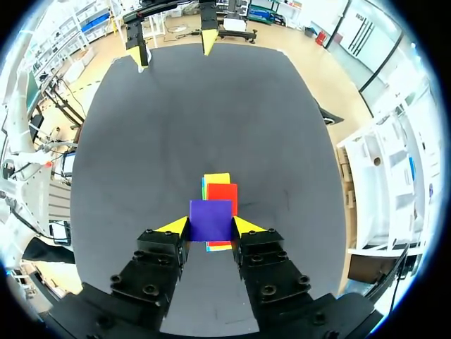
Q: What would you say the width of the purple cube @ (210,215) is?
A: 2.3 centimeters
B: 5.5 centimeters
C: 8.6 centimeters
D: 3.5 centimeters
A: D: 3.5 centimeters
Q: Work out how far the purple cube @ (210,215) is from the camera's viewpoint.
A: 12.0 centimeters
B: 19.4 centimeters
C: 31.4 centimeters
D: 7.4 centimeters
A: A: 12.0 centimeters
